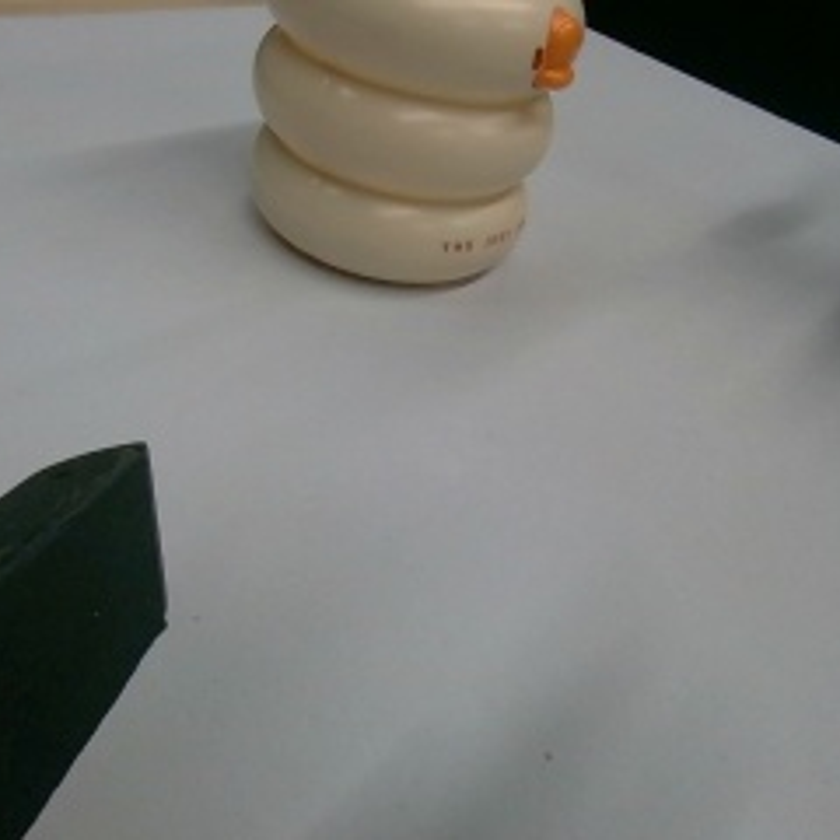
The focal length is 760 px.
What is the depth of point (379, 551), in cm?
18.5
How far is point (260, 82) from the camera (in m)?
0.239
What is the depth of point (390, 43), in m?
0.209
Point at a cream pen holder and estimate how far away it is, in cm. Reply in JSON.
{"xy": [404, 82], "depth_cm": 21.7}
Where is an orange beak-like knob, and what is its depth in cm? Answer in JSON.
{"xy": [558, 54], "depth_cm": 22.2}
